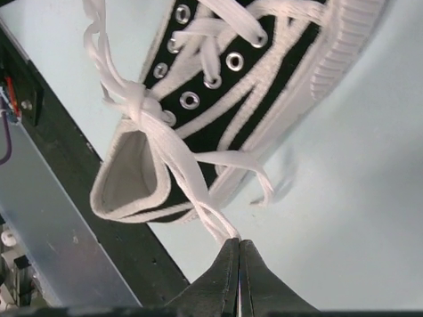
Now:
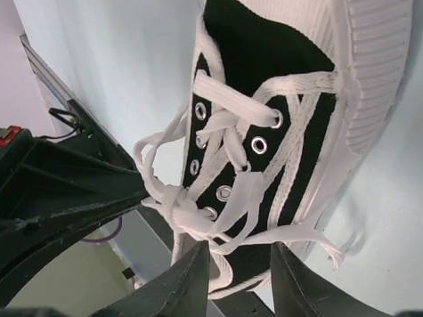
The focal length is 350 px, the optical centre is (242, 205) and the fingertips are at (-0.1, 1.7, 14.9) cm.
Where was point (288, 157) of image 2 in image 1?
[260, 78]
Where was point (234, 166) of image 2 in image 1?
[206, 75]
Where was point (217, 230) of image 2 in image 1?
[173, 136]
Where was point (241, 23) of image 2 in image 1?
out of view
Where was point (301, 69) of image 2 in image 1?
out of view
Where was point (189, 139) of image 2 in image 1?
[160, 41]
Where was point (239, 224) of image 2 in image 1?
[194, 137]
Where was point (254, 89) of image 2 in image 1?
[246, 3]
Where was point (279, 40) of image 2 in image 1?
out of view
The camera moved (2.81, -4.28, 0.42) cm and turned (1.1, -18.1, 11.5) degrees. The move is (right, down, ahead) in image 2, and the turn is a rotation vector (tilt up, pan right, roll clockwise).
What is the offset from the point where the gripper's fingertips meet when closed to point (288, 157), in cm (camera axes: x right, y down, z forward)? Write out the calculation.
Match in image 1: (260, 78)
Lens distortion: small
Without the rotation = (260, 78) rotated by (-1.1, 18.1, -11.5) degrees = (348, 66)
Parallax in y = 66 - 157 = -91 px
Pixels from centre = 66 - 205 = -139 px
Depth = (focal length · move down - pixels from centre · move ahead) / parallax = (350 · (-4.28) - (-139) · 0.42) / (-91) = (-1498 - (-58.38)) / (-91) = -1439.62 / (-91) = 15.8 cm
Right of the camera = (x - centre x) · depth / focal length = (288 - 242) · 15.8 / 350 = 2.1 cm
Down from the camera = (y - centre y) · depth / focal length = (157 - 205) · 15.8 / 350 = -2.2 cm
Offset = (right, down, depth) - fingertips = (2.1, -2.2, 15.8) - (-0.1, 1.7, 14.9) = (2.2, -3.9, 0.9) cm
Is that point where the fingertips would close? no
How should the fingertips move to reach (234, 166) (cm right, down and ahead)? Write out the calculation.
Match in image 1: (206, 75)
Lens distortion: small
Without the rotation = (206, 75) rotated by (-1.1, 18.1, -11.5) degrees = (292, 80)
Parallax in y = 80 - 166 = -86 px
Pixels from centre = 80 - 205 = -125 px
Depth = (focal length · move down - pixels from centre · move ahead) / parallax = (350 · (-4.28) - (-125) · 0.42) / (-86) = (-1498 - (-52.5)) / (-86) = -1445.5 / (-86) = 16.8 cm
Right of the camera = (x - centre x) · depth / focal length = (234 - 242) · 16.8 / 350 = -0.4 cm
Down from the camera = (y - centre y) · depth / focal length = (166 - 205) · 16.8 / 350 = -1.9 cm
Offset = (right, down, depth) - fingertips = (-0.4, -1.9, 16.8) - (-0.1, 1.7, 14.9) = (-0.3, -3.6, 1.9) cm
Is that point where the fingertips would close? no
